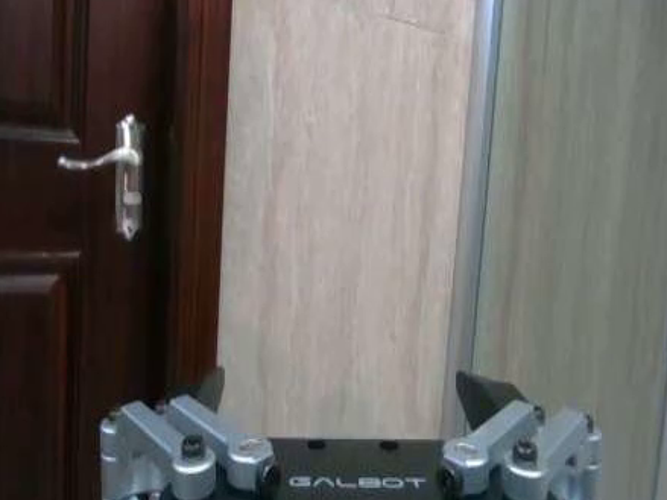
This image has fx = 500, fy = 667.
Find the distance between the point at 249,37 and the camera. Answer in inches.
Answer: 29.3 inches
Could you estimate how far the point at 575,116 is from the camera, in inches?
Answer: 33.7 inches
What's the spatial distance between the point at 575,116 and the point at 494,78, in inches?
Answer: 6.3 inches
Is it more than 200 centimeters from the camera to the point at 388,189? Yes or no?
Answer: no
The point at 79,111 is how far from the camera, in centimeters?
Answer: 72.4 centimeters
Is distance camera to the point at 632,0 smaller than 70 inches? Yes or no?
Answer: yes
